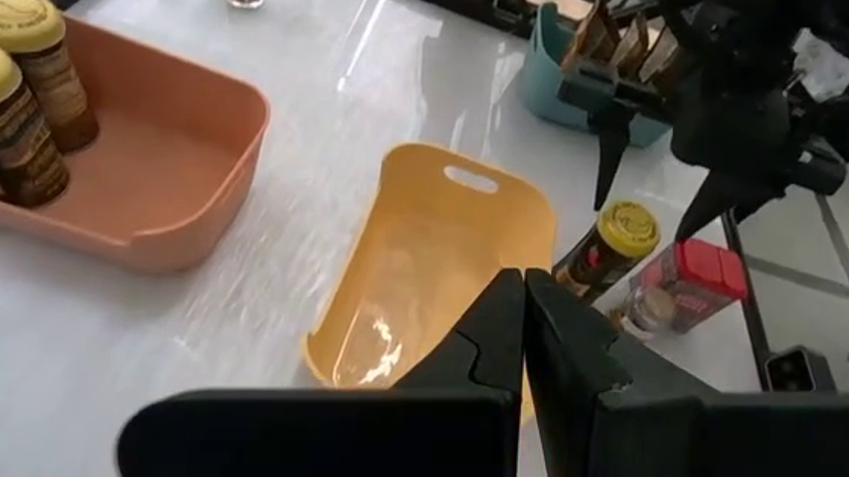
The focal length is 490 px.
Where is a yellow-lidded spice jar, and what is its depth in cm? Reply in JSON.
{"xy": [28, 20], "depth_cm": 29.9}
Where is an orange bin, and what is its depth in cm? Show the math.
Position in the image: (146, 208)
Edge pixels: (99, 254), (173, 56)
Size in the image = √((173 - 99)² + (254 - 56)²) = 211 px
True size ≈ 15.2 cm
Distance from the camera = focal length × true size / size in the image = 490 × 15.2 / 211 = 35.3 cm
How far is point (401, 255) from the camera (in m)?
0.416
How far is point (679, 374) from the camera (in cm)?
6.2
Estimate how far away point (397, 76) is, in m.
0.553
